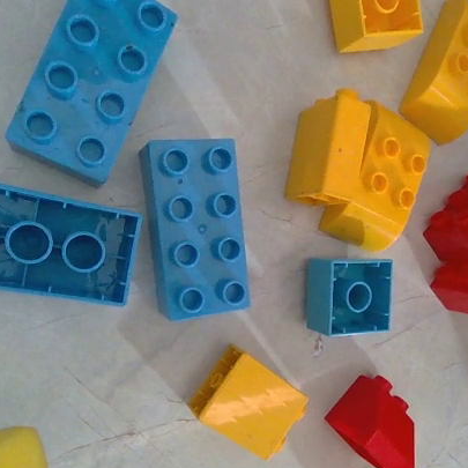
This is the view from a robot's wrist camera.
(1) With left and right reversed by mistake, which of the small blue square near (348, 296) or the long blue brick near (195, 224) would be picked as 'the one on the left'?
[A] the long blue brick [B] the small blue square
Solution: B
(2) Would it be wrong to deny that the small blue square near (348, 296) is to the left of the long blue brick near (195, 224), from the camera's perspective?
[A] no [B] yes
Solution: A
